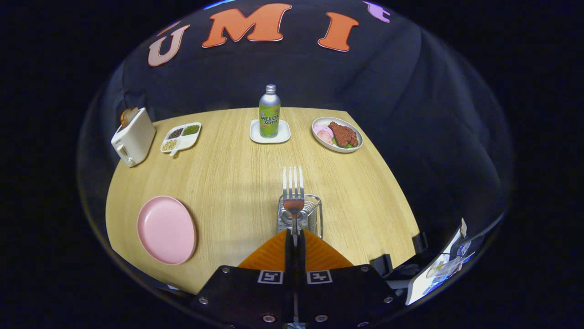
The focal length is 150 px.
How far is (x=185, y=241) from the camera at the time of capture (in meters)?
0.231

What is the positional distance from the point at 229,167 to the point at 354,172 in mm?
370

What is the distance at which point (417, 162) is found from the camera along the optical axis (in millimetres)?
568

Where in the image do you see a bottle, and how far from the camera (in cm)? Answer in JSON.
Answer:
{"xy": [269, 111], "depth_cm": 39.1}

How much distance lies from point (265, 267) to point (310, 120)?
0.614 m

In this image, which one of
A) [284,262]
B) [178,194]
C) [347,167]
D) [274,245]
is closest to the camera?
[284,262]

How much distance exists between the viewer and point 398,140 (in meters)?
0.675

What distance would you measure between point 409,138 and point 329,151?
506 millimetres

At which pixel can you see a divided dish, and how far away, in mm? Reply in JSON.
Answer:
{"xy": [181, 135], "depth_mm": 425}

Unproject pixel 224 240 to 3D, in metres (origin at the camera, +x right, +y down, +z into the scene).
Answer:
(-0.154, 0.173, 0.265)

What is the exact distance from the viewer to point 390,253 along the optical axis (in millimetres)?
270

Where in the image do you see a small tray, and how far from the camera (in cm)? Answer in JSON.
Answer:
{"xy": [284, 133], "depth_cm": 50.9}

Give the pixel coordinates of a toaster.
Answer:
(133,135)

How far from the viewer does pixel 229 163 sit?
0.402m

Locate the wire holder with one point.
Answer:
[305,217]

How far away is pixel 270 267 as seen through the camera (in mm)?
75

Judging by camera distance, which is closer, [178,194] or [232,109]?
[178,194]

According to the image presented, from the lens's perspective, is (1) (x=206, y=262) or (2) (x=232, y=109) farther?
(2) (x=232, y=109)

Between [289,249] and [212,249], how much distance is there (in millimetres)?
260

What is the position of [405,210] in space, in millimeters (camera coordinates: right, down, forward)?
(346, 144, 361)

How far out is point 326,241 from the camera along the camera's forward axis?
0.292 metres

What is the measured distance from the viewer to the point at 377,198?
38.0 cm

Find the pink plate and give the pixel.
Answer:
(166, 230)
